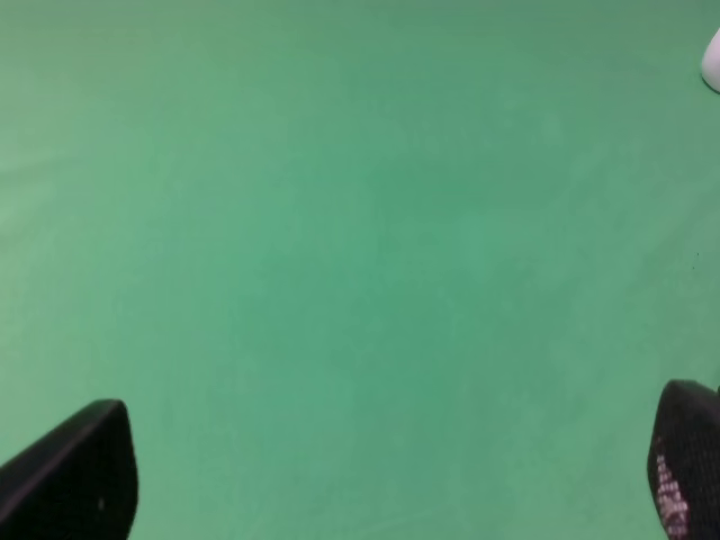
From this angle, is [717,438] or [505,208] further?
[505,208]

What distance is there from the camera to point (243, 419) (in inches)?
13.82

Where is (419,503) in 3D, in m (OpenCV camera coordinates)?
(0.029, 0.114, 0.332)

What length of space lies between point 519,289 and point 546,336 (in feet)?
0.105

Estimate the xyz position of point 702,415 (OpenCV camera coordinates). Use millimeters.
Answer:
(51, 22, 102)

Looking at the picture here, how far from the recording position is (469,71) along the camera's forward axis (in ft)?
1.610

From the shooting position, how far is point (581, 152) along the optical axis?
1.488 feet

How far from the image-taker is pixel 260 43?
1.636ft

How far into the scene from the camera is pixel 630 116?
1.549 feet

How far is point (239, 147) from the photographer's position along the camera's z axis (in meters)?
0.446

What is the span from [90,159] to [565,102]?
31.8 cm

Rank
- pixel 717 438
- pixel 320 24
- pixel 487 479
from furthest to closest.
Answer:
pixel 320 24 → pixel 487 479 → pixel 717 438

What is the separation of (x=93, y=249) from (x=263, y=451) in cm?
15.9

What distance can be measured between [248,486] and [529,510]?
13.6 cm

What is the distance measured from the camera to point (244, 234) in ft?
1.349

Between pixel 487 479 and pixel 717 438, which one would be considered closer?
pixel 717 438

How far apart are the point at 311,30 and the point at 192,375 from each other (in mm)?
277

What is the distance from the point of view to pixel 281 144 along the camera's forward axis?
1.473 feet

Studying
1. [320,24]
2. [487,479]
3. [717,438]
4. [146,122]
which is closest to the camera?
[717,438]

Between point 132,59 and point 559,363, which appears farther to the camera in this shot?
point 132,59

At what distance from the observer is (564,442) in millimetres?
351

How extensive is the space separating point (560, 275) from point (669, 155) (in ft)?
0.415

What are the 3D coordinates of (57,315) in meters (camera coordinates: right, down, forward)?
(-0.165, 0.027, 0.378)
